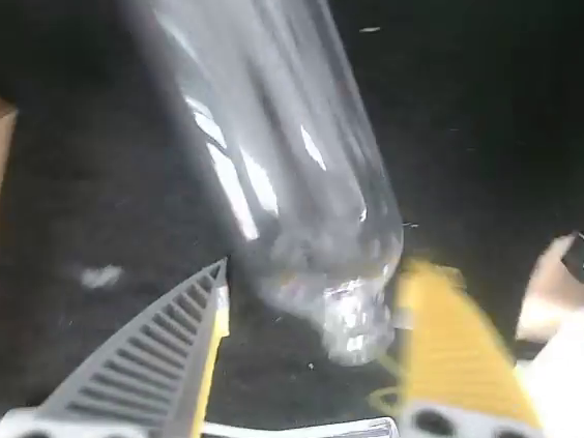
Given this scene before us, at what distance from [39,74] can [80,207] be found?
0.156 ft

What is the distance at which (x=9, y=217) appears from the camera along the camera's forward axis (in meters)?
0.17

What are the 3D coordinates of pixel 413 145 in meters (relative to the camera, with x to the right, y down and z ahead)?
(0.040, -0.024, 0.155)

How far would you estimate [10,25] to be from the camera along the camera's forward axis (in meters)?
0.14

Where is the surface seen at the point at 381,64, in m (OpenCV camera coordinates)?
(0.027, -0.047, 0.144)

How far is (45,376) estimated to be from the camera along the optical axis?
0.682ft

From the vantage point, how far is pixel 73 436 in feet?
0.23

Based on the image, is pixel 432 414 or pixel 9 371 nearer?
pixel 432 414

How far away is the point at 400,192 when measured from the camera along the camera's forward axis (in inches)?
6.39

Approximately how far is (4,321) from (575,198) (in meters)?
0.22

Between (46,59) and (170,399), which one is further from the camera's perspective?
(46,59)

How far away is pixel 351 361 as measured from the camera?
0.639ft

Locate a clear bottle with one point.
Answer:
(278,163)

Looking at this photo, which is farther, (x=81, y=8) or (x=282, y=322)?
(x=282, y=322)

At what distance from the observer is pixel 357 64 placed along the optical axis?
144mm

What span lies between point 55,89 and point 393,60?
0.357ft

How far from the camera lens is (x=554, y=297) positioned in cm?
17.7

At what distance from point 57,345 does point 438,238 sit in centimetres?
16.0
